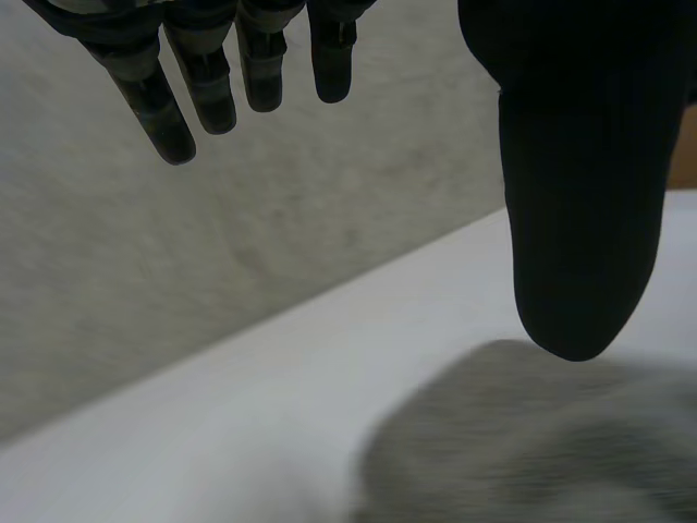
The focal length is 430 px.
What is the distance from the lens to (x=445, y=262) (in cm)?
70.2

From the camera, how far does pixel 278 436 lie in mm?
379

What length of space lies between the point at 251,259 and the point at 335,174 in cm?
20.3

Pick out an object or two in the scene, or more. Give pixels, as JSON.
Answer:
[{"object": "towel", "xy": [545, 447]}]

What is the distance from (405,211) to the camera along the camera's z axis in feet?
2.630

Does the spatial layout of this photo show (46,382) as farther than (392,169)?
No

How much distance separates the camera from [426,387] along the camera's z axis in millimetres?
373

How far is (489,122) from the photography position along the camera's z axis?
881 mm

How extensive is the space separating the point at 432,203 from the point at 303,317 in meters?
0.356

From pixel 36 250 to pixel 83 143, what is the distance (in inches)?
5.83

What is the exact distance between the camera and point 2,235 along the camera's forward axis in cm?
51.6

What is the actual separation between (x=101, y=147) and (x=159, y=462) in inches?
15.87

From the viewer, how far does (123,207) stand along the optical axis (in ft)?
1.892

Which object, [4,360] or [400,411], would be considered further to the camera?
[4,360]

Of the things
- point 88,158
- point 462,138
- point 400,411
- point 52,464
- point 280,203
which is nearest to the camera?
point 400,411

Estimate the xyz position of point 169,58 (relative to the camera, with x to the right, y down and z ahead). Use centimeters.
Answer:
(-24.5, -28.2, 57.7)

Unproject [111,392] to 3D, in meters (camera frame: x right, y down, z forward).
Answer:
(-0.330, 0.177, 0.589)

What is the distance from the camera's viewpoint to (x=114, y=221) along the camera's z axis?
0.573 m
